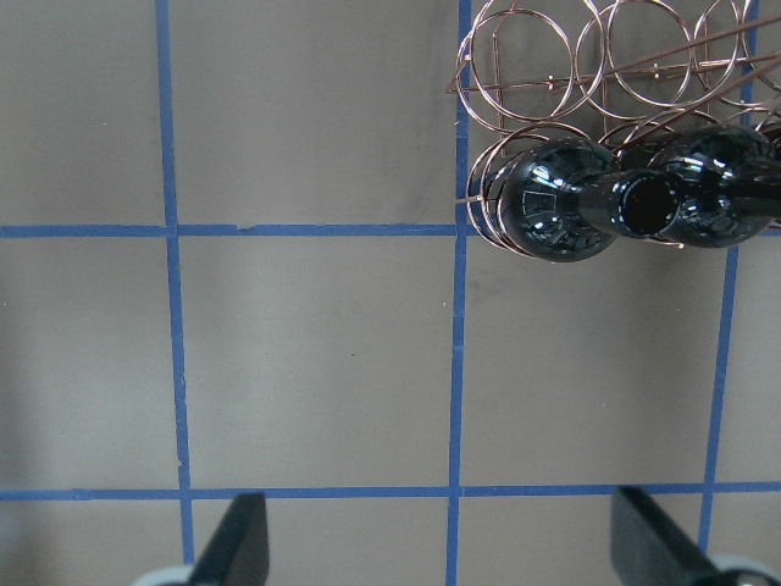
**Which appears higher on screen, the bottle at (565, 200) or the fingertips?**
the bottle at (565, 200)

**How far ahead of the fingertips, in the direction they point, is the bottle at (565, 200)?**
6.0 inches

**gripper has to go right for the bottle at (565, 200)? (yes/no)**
yes

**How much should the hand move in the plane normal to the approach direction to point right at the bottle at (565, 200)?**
right: 3.1 inches and up: 3.7 inches

